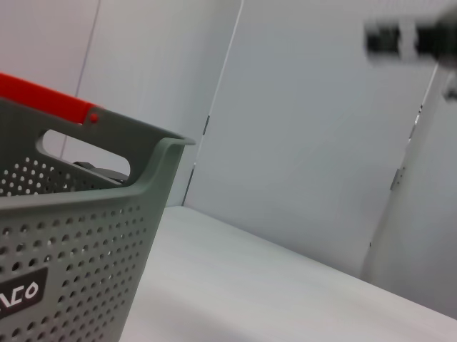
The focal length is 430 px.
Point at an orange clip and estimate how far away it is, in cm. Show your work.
Position in the image: (43, 100)
Opposite edges: (40, 110), (48, 88)
Size in pixels = sqrt((48 - 40)^2 + (110 - 88)^2) = 23 px
True size ≈ 2.4 cm
Depth = focal length * true size / size in pixels = 430 * 2.4 / 23 = 44.9 cm
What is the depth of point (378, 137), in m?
0.835
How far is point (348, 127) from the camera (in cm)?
85.1
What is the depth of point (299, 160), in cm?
88.3
